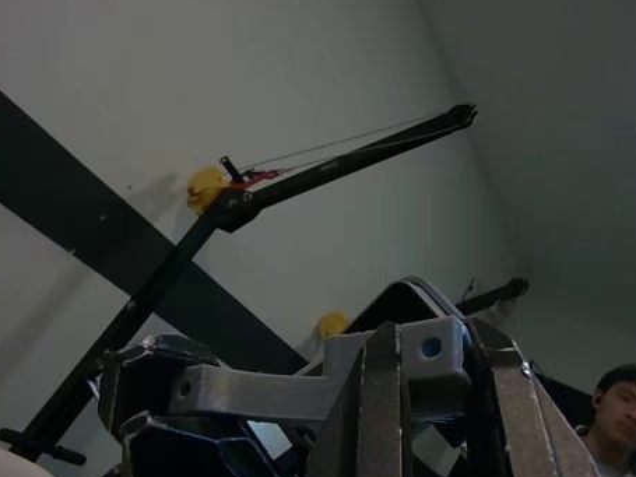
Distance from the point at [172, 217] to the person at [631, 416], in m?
1.08
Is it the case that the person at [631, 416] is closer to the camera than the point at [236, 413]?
no
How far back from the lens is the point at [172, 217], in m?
1.15
